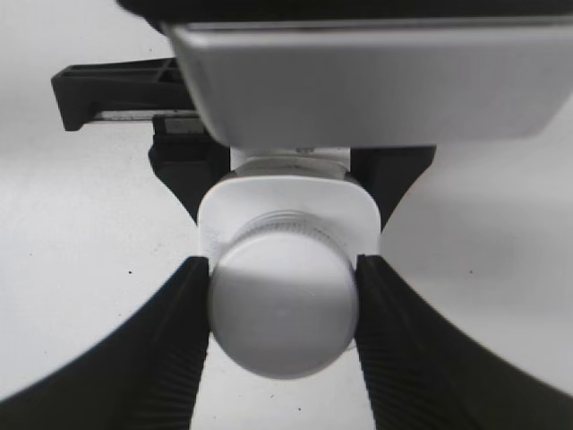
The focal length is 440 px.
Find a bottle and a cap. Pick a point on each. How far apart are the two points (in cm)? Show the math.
Bottle: pixel (286, 202), depth ≈ 12.7 cm
Cap: pixel (283, 314), depth ≈ 10.3 cm
Difference across the image ≈ 2.6 cm
Depth difference = 12.7 - 10.3 = 2.4 cm
Distance = sqrt(difference across the image^2 + depth difference^2) = sqrt(2.6^2 + 2.4^2) = 3.5 cm
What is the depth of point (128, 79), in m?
0.142
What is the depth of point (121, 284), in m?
0.238
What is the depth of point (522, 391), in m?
0.064
